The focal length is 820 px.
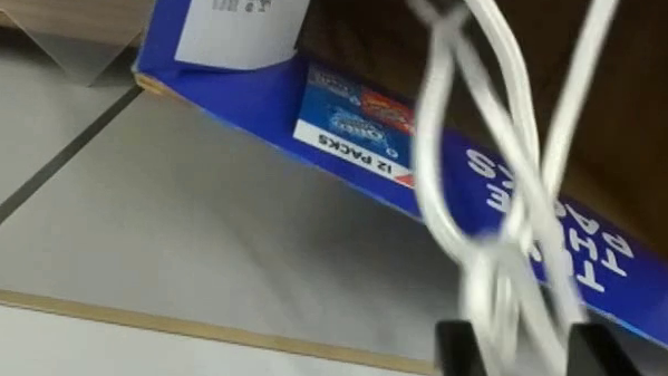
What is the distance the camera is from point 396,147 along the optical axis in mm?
290

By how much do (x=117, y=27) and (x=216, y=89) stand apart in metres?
0.249

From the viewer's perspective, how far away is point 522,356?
29.7 centimetres

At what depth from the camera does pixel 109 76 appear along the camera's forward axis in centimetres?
50.6

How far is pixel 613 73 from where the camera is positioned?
0.465 m

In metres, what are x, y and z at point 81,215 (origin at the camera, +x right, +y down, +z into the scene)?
(-0.107, 0.012, 0.354)

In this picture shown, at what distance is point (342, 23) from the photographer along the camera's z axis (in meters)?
0.430

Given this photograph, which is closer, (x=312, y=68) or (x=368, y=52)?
(x=312, y=68)

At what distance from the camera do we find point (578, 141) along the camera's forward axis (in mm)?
481

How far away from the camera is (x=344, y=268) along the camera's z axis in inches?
13.53

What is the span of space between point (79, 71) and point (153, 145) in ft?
0.325

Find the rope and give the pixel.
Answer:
(433, 156)

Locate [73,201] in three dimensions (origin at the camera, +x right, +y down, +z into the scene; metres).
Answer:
(-0.114, 0.006, 0.366)

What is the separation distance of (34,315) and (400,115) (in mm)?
151

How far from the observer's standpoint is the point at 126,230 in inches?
13.69

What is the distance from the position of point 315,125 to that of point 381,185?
0.031 metres

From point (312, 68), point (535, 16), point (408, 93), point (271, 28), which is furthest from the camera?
point (535, 16)

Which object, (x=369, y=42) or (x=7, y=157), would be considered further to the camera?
(x=369, y=42)
